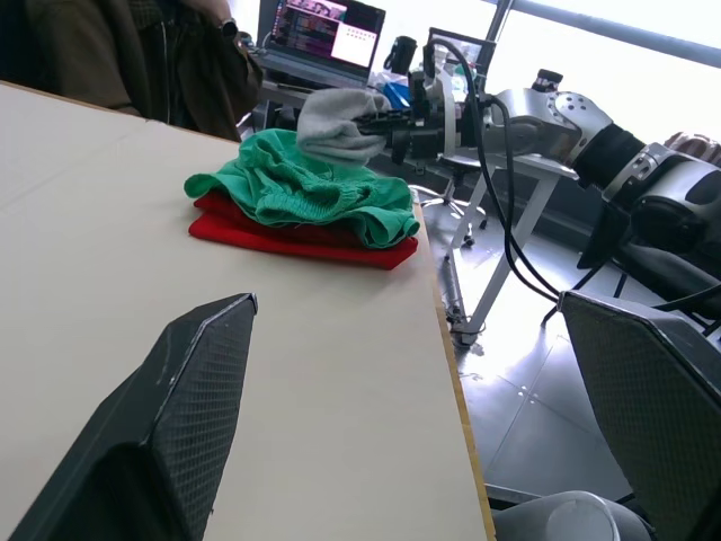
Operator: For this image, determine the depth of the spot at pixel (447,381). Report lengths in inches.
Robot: 12.4
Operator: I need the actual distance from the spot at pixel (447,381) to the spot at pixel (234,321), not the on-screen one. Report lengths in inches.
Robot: 10.0
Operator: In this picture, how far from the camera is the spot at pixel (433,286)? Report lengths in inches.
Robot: 16.4
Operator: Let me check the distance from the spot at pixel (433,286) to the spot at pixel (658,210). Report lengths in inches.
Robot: 7.6
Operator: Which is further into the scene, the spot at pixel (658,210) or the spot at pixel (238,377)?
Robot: spot at pixel (658,210)
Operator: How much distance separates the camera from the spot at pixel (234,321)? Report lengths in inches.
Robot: 3.4
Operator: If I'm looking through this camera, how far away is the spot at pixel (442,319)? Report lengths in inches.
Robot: 15.0
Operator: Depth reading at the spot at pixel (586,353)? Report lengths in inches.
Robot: 3.5
